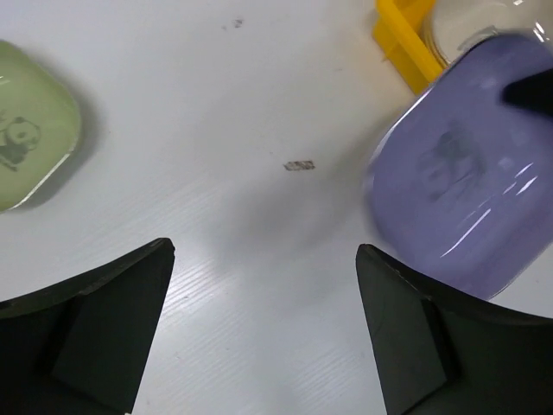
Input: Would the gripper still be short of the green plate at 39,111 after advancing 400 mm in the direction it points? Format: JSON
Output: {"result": false}
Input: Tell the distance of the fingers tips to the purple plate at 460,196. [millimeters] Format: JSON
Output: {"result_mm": 150}
